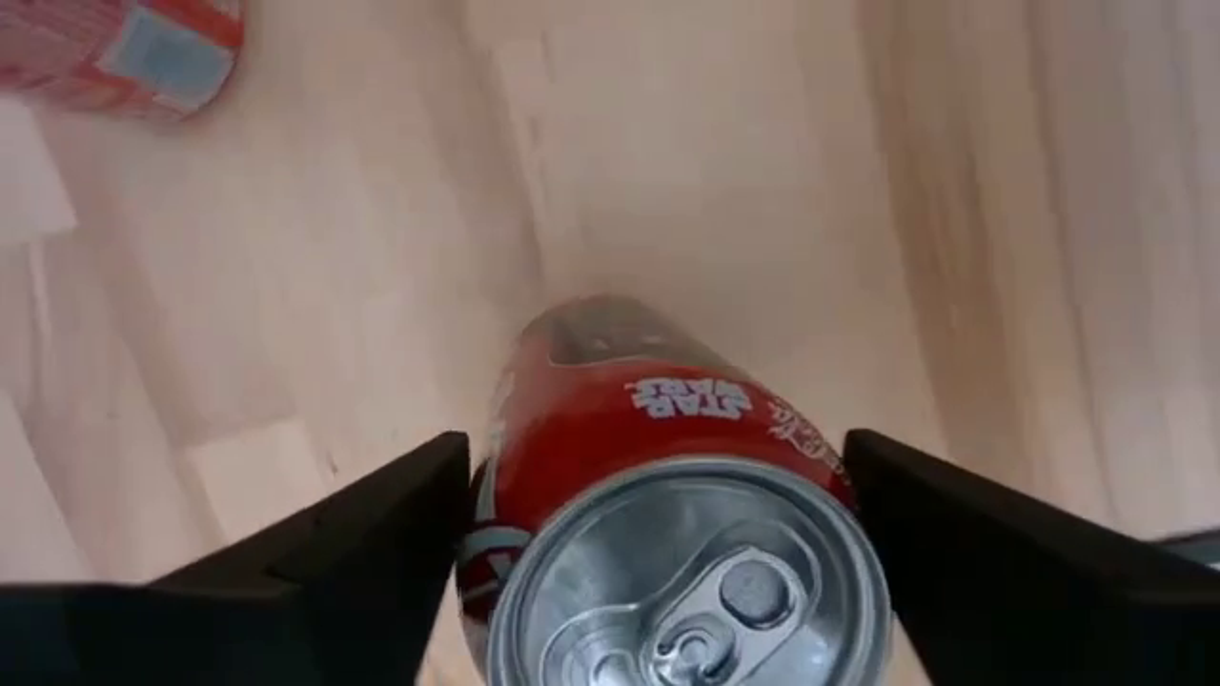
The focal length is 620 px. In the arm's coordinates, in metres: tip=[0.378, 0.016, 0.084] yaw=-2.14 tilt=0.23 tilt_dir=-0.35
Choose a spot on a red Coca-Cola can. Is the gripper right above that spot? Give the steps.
Red Coca-Cola can: pixel (666, 553)
Going straight down, the gripper lands at: (667, 451)
Offset right in the image ~ -0.001 m
Offset up in the image ~ -0.003 m
Image right, in the arm's axes = (cos(yaw), sin(yaw)) = (cos(-2.14), sin(-2.14)) = (-0.539, -0.842)
Image up, in the arm's axes = (-sin(yaw), cos(yaw)) = (0.842, -0.539)
Move = offset right * image right + offset up * image up = -0.001 * (-0.539, -0.842) + (-0.003) * (0.842, -0.539) = (-0.002, 0.002) m
New position = tip + move = (0.378, 0.016) + (-0.002, 0.002) = (0.376, 0.018) m
Length of the move = sqrt((-0.002)**2 + 0.002**2) = 0.003 m
Lined up (within 0.02 m)? 0.003 < 0.02, so yes
